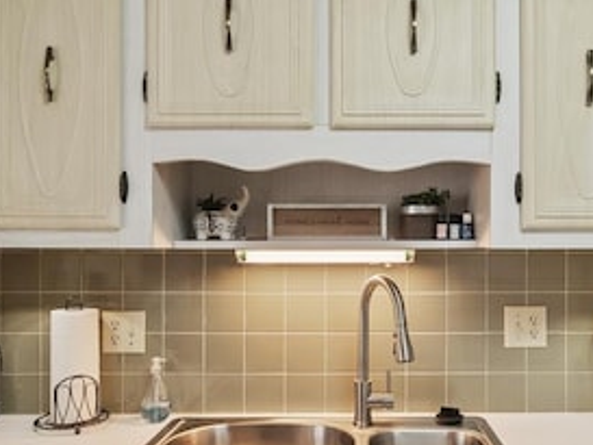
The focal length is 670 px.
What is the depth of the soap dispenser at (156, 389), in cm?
174.7
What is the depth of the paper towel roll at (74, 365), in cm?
169.4
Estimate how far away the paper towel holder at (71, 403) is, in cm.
169.3
